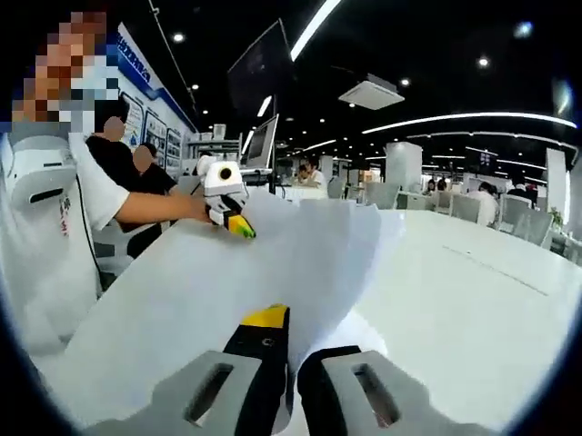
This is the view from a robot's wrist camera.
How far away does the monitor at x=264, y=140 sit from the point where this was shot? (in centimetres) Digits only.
82.9
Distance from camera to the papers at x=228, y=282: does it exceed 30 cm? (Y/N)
N.
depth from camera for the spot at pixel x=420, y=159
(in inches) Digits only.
230.5
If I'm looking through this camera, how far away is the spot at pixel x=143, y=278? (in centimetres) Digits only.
17.0
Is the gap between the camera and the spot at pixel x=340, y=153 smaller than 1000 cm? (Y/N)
Y.
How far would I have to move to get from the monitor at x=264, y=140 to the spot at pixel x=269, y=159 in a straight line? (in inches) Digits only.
5.7
